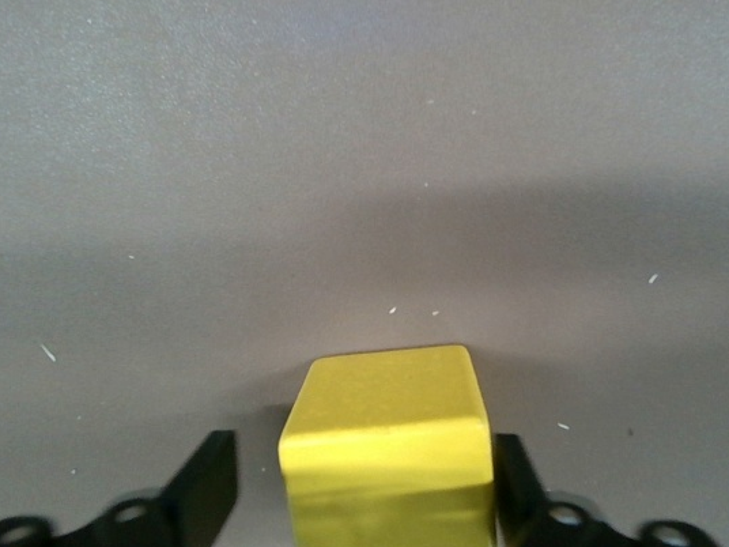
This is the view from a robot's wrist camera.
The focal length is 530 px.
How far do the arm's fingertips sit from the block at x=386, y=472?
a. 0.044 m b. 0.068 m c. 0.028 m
a.

